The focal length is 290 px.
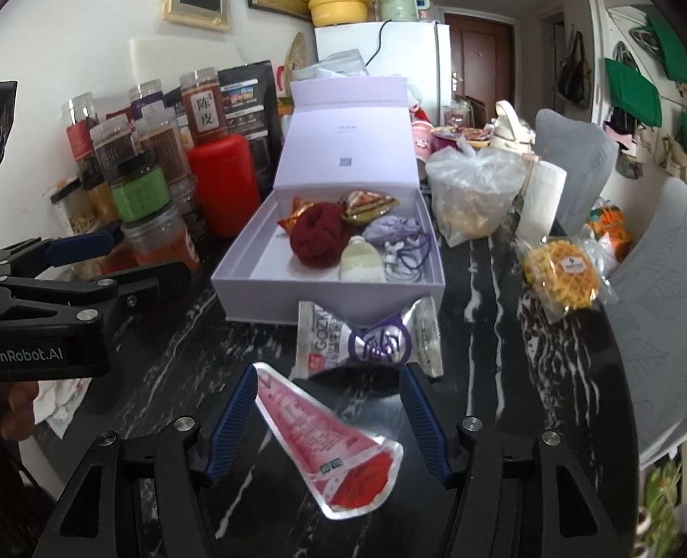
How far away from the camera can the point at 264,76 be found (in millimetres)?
398

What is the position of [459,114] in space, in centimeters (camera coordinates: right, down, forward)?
(35.6, -49.7, 71.4)

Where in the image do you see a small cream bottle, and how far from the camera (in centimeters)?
(363, 261), 32.1 centimeters

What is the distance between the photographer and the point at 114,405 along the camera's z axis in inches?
8.07

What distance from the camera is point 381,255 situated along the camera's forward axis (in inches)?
14.06

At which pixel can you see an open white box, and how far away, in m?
(242, 285), 0.259 m

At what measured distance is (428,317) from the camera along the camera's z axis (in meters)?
0.228

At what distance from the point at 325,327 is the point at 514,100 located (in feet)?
12.915

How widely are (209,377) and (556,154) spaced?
929 millimetres

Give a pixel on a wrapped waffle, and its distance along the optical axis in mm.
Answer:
[560, 275], 248 mm

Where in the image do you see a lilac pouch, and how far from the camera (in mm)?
(390, 229), 349 mm

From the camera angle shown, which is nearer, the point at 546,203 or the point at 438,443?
the point at 438,443

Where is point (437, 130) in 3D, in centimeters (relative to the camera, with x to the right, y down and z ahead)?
(20.4, -31.9, 53.3)

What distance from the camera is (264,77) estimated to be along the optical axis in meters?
0.398

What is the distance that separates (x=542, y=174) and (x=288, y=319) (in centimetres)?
37.7

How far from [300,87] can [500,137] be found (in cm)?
40.2

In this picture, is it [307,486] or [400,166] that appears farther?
[400,166]

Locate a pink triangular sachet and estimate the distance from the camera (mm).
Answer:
(330, 443), 182 mm

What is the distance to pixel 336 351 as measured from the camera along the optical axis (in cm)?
22.1

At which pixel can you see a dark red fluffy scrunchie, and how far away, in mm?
(318,238), 322 mm

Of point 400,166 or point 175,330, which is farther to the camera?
point 400,166

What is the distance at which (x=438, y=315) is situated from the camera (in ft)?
0.931

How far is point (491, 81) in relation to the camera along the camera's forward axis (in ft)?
8.695
